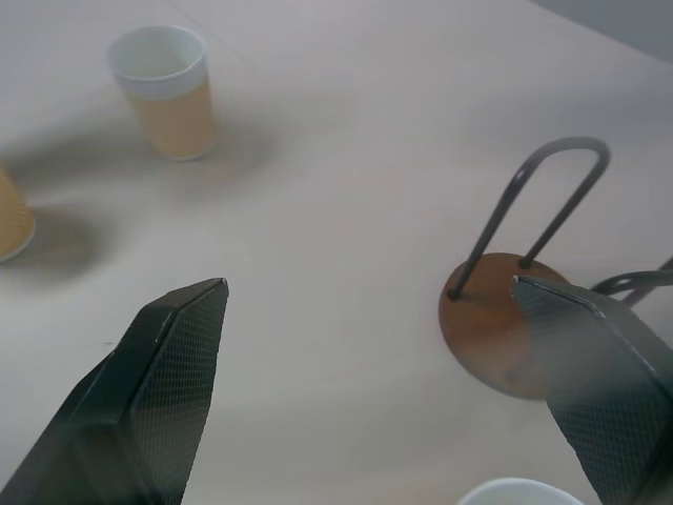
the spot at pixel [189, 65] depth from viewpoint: 12.7 in.
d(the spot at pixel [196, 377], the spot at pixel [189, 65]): 12.2 in.
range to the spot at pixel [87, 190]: 13.2 in.
